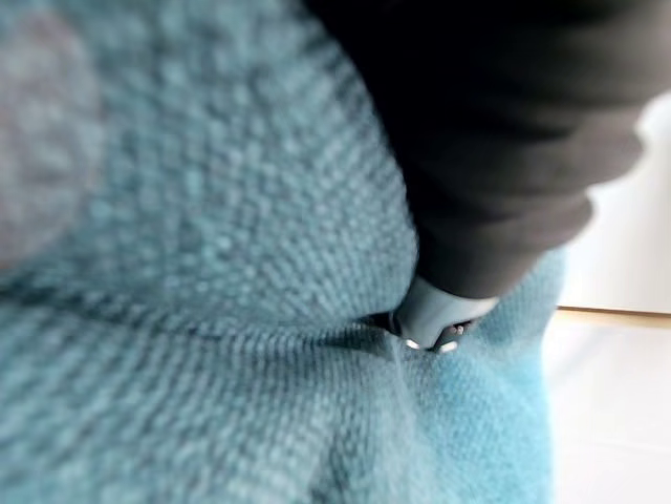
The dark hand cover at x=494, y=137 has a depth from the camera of 5.4cm.
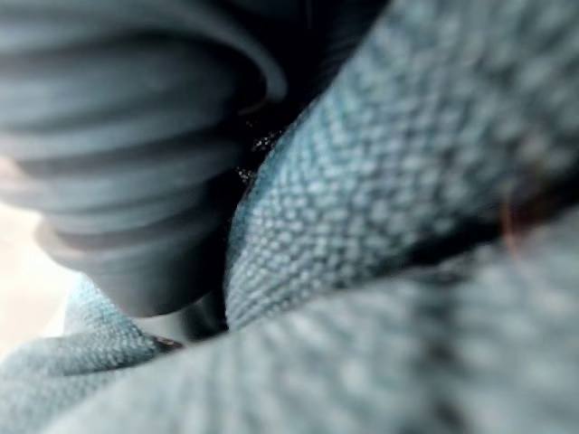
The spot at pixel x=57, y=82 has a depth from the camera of 3.0cm.
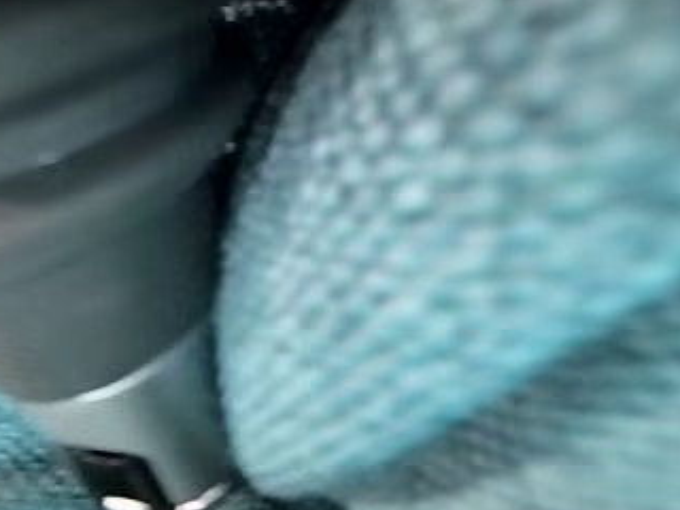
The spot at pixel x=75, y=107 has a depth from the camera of 4.1cm.
